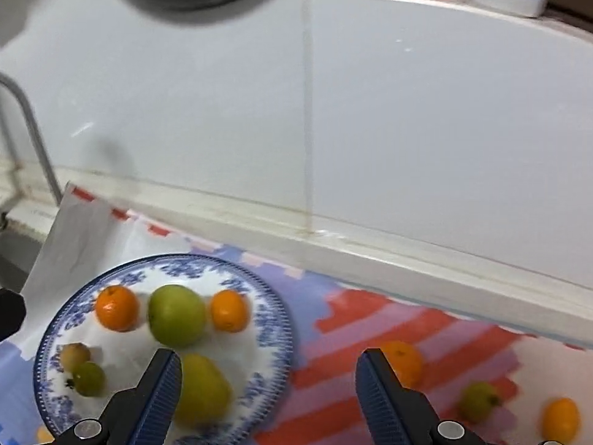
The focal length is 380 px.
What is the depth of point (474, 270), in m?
0.269
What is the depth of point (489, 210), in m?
0.237
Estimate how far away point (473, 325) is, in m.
0.271
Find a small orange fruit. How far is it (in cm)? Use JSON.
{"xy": [560, 419], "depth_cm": 18.3}
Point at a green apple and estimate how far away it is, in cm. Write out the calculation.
Pixel: (176, 314)
Endpoints: (148, 322), (207, 310)
Size in pixels = sqrt((207 - 148)^2 + (322 - 310)^2) = 60 px
Physical size: about 4.5 cm
Depth = focal length * physical size / size in pixels = 380 * 4.5 / 60 = 28.5 cm
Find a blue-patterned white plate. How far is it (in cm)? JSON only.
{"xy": [269, 316], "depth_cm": 29.6}
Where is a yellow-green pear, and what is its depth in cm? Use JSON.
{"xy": [205, 389], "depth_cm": 21.7}
